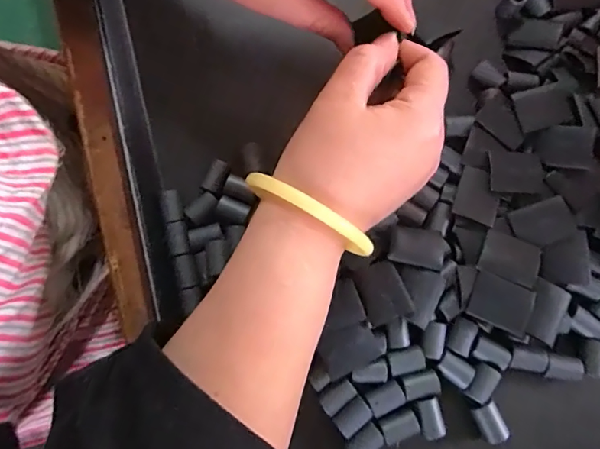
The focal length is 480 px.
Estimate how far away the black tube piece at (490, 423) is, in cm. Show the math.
Edges: (482, 406), (501, 444)
Physical span ≈ 2.4 cm
Span in pixels = √((501 − 482)² + (444 − 406)²) = 42 px
Distance from the camera = focal length × physical span / span in pixels = 480 × 2.4 / 42 = 27.4 cm
